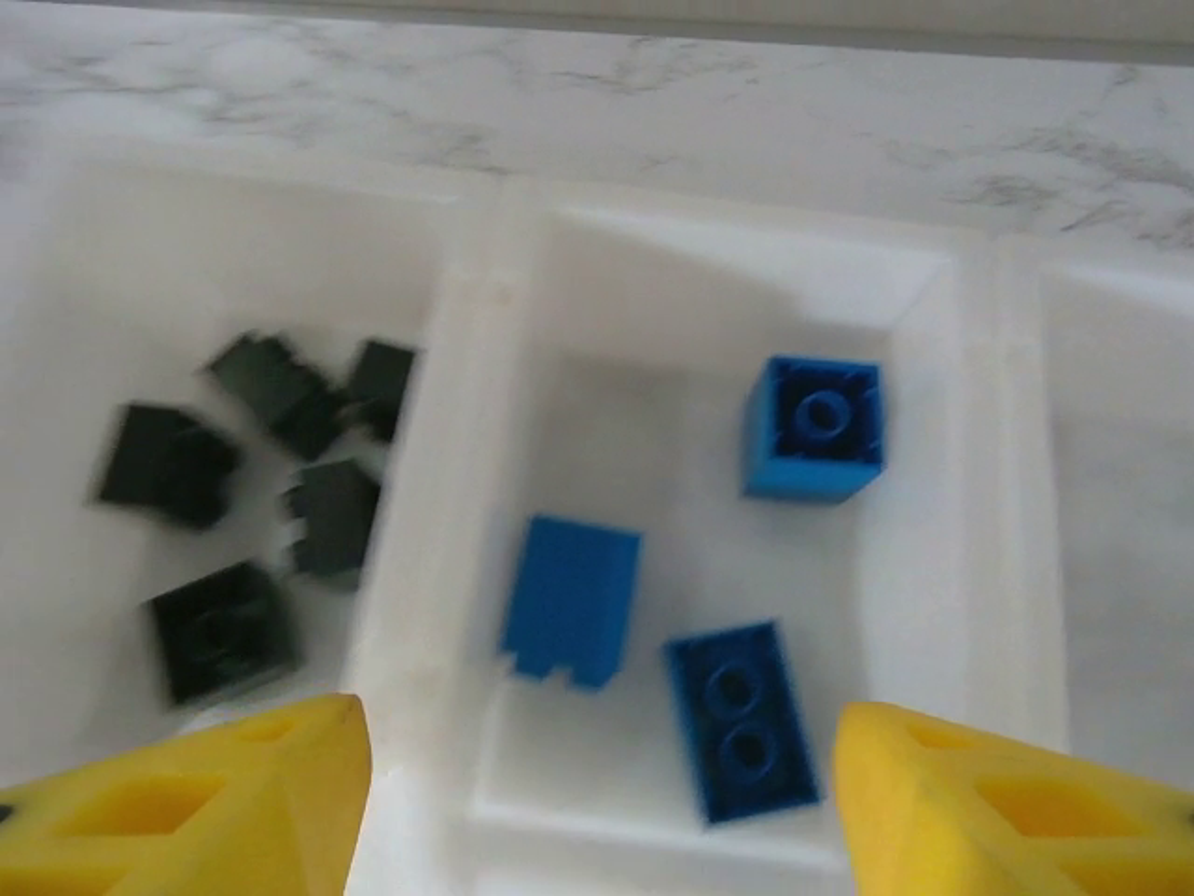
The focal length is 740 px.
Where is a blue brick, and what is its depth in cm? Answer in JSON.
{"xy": [579, 568], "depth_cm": 19.6}
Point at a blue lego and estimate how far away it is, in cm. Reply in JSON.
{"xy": [749, 751], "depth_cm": 19.2}
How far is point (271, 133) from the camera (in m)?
0.287
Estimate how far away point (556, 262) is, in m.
0.192
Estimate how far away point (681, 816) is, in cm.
20.7
